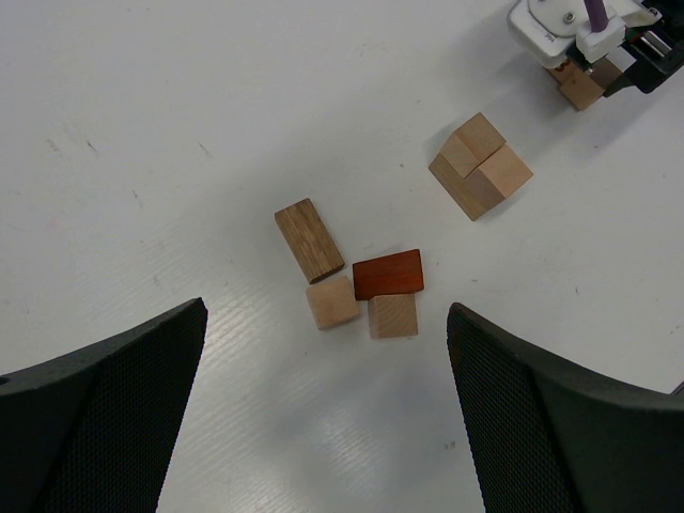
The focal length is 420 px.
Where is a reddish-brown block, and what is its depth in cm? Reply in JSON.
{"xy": [395, 273], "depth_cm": 30.2}
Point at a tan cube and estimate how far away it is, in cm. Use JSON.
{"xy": [333, 304], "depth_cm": 29.2}
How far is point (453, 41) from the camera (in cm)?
38.3
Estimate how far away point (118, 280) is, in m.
0.307
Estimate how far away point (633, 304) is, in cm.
34.9
